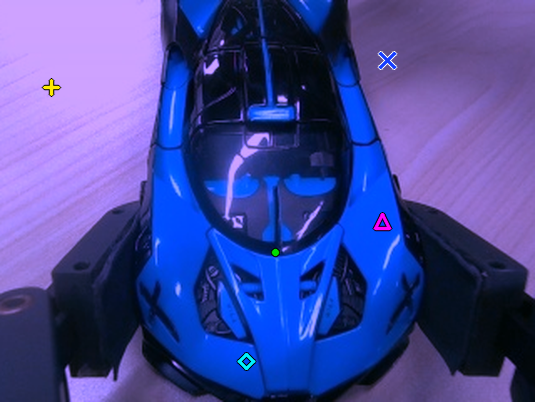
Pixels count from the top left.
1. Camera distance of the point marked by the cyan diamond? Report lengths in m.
0.068
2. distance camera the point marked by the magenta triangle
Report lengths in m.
0.080
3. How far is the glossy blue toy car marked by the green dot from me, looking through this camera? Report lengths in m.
0.075
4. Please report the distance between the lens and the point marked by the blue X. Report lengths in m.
0.157
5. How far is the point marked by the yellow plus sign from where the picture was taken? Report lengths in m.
0.136
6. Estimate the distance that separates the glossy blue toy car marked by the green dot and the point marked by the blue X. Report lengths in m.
0.118
